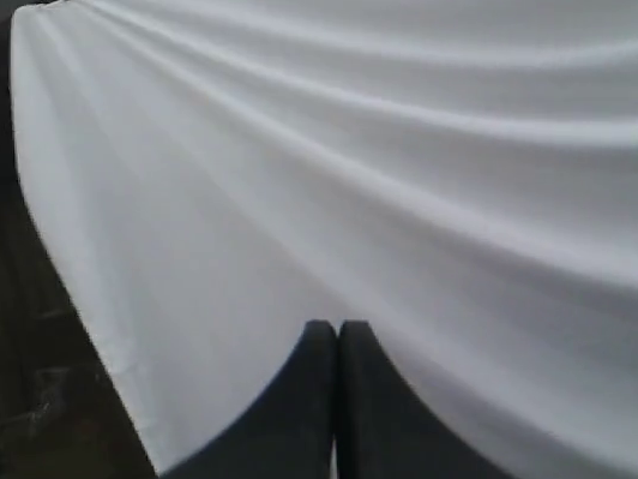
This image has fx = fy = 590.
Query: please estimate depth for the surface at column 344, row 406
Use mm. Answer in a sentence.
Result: The estimated depth of the surface at column 344, row 406 from the camera is 95mm.
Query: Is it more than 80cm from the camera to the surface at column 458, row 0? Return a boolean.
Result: False
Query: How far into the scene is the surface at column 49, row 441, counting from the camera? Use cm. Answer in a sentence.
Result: In camera coordinates, the surface at column 49, row 441 has a depth of 232.6cm.
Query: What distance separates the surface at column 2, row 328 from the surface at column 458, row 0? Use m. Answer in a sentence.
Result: The vector from the surface at column 2, row 328 to the surface at column 458, row 0 has a length of 2.521m.
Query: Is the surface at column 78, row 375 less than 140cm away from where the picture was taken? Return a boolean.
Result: False
